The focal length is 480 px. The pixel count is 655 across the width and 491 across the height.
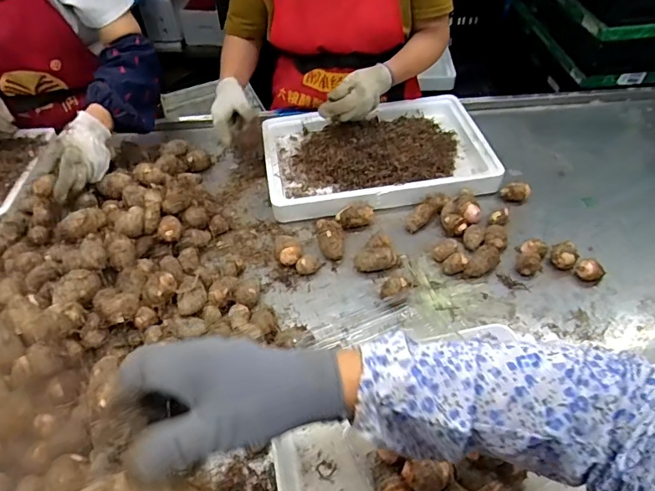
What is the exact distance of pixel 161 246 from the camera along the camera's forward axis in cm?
84.1

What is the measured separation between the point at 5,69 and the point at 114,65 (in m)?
0.275

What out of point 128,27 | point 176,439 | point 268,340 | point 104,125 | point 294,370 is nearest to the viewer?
point 176,439

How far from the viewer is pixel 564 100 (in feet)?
3.683

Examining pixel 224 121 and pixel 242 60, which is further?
pixel 242 60

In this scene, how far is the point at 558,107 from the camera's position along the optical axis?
1118mm

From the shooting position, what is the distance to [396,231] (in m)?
0.893

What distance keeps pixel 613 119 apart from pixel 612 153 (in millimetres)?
113

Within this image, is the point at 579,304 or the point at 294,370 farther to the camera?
the point at 579,304

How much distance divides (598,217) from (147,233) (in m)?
0.794

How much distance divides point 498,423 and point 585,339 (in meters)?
0.488

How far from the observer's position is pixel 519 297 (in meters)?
0.770

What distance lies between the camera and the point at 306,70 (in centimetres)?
110.9

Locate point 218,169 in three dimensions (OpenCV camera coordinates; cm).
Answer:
(-24.1, -16.8, 106.3)

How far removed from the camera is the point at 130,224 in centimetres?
79.4

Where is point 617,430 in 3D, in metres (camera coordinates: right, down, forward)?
(0.181, 0.115, 0.301)

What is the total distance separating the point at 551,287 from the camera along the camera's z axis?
78.5 centimetres

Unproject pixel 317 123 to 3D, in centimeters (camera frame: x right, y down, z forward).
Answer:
(-2.3, -27.7, 109.7)

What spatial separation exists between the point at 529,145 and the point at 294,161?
0.551 meters

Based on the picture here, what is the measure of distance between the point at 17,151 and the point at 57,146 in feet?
0.990

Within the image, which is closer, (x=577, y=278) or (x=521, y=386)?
(x=521, y=386)

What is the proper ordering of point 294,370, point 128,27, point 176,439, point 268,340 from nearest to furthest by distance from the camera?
1. point 176,439
2. point 294,370
3. point 268,340
4. point 128,27

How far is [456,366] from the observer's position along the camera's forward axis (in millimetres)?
315
